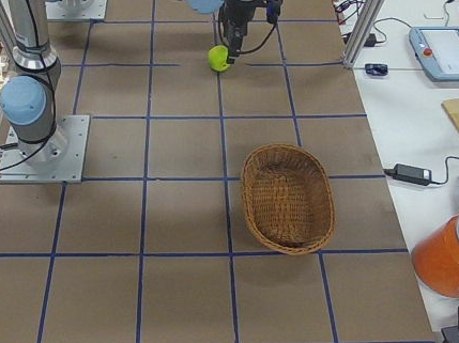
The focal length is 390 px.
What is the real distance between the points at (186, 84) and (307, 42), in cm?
50.5
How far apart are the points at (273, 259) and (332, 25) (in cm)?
102.2
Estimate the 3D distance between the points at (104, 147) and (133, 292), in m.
0.477
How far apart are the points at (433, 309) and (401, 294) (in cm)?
14.2
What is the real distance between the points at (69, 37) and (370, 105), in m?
1.142
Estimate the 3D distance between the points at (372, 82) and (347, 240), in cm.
72.5
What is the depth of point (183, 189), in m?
1.164
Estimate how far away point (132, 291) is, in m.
1.014
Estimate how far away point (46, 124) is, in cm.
108.9
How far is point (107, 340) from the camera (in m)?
0.957
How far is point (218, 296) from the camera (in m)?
1.006
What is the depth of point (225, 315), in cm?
98.1
